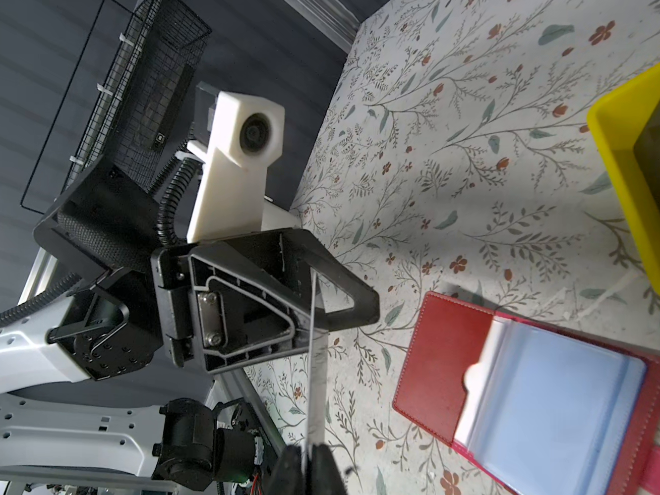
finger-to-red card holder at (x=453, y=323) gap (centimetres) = 22.0
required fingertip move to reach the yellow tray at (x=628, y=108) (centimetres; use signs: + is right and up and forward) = [19.2, 7.8, 16.4]
